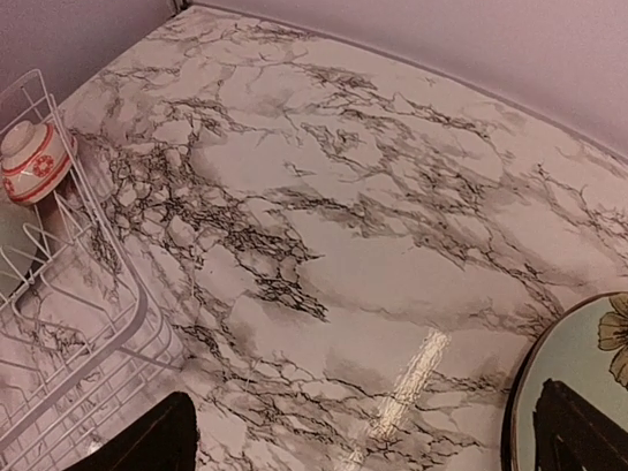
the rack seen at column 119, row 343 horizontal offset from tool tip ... 13.2 centimeters to the left
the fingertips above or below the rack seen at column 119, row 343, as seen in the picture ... below
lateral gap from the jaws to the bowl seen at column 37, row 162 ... 34.9 centimeters to the left
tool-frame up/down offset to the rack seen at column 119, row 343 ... 5.5 centimeters down
